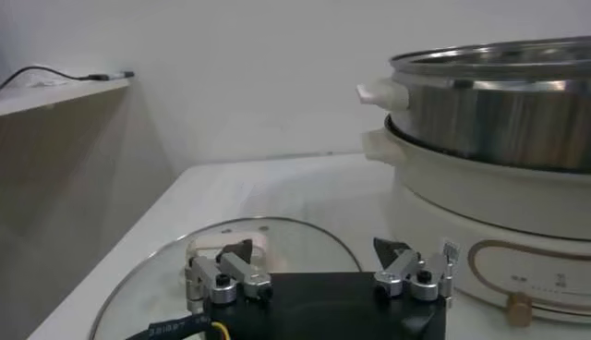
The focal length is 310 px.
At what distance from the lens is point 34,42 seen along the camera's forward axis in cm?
63.5

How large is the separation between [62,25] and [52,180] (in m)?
0.371

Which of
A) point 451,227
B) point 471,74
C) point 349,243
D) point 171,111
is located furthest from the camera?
point 171,111

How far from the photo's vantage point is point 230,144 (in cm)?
70.6

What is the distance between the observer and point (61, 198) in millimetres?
772

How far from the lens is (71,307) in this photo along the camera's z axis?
0.344m

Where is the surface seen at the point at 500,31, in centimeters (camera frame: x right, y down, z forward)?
(40.6, -28.2, 59.6)

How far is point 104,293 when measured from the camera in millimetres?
359

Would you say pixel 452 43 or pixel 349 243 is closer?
pixel 349 243

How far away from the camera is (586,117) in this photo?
0.639 ft

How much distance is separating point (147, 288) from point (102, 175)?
0.509 m

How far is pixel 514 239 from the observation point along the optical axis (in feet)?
0.801

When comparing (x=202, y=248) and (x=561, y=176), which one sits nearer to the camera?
(x=561, y=176)

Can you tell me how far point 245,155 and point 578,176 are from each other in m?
0.600

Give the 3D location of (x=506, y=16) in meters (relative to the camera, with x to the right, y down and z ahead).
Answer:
(0.409, -0.307, 0.585)

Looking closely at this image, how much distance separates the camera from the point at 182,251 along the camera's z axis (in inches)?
16.39

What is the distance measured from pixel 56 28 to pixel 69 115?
180mm

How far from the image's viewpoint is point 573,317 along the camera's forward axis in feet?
0.796

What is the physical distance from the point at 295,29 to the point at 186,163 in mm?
391

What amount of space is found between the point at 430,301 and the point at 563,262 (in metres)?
0.161

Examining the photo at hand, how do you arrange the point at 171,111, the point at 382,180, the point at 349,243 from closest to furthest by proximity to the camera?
the point at 349,243, the point at 382,180, the point at 171,111

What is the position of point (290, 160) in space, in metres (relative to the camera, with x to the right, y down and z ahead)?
(-0.012, -0.034, 0.696)

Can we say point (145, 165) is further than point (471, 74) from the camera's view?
Yes
